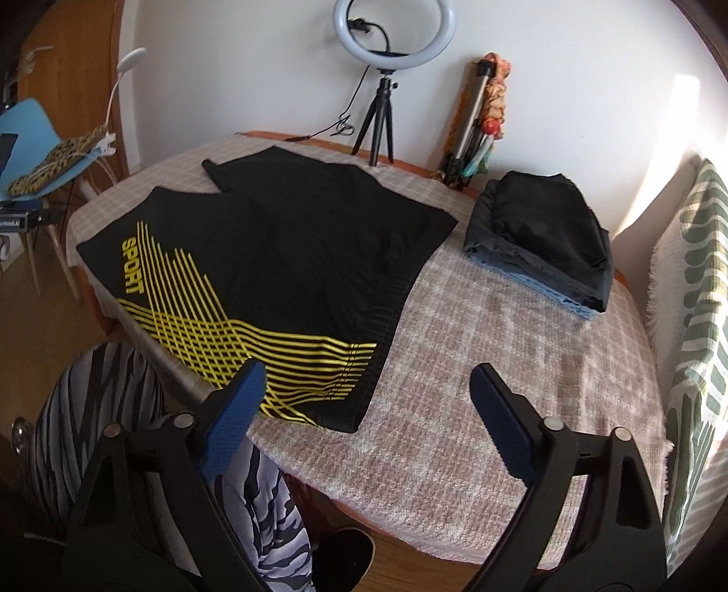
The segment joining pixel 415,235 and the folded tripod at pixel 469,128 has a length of 11.6 in.
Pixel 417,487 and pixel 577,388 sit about 8.4 in from each other.
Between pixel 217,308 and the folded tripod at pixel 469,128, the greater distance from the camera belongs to the folded tripod at pixel 469,128.
